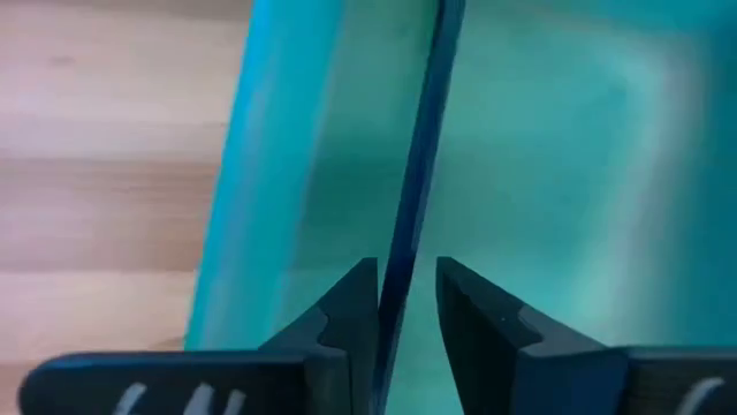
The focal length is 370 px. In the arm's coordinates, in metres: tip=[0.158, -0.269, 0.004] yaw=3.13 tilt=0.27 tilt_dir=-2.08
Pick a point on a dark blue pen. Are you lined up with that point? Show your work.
Dark blue pen: pixel (417, 173)
Spot straight below the gripper: (412, 271)
Error right in the picture ≈ 0.004 m
Error up in the picture ≈ 0.028 m
Picture right, in the arm's axes = (cos(yaw), sin(yaw)) = (cos(3.13), sin(3.13)) = (-1.000, 0.012)
Picture up, in the arm's axes = (-sin(yaw), cos(yaw)) = (-0.012, -1.000)
Move = error right × picture right + error up × picture up = 0.004 × (-1.000, 0.012) + 0.028 × (-0.012, -1.000) = (-0.004, -0.028) m
Goal = tip + move = (0.158, -0.269) + (-0.004, -0.028) = (0.154, -0.297) m
Length of the move = √((-0.004)² + (-0.028)²) = 0.028 m
Lined up (within 0.02 m)? 0.028 ≥ 0.02, so no
